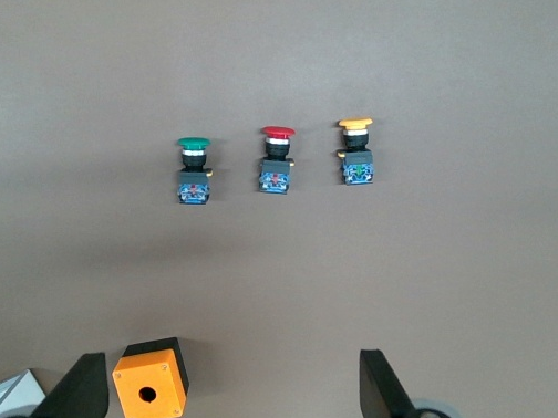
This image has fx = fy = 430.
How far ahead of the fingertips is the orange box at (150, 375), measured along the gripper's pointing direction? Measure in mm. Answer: Approx. 337 mm.
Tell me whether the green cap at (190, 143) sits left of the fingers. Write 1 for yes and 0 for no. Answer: 1
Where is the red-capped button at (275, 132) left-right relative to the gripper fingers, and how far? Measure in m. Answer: My estimate is 0.030 m to the right.
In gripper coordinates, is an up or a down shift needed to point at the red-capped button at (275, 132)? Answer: The gripper should go up.
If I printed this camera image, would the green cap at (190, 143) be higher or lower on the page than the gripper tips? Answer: In the camera image, the green cap at (190, 143) appears higher than the gripper tips.
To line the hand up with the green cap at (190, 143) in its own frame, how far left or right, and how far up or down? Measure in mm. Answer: Move the gripper 68 mm to the left and 90 mm up.
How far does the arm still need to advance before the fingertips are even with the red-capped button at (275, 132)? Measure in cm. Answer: Roughly 34.8 cm.
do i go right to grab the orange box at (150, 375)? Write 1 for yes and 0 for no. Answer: 0
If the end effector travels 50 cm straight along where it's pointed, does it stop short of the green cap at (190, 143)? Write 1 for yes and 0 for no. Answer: 0
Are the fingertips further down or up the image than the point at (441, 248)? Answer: In the image, the fingertips appear further down.
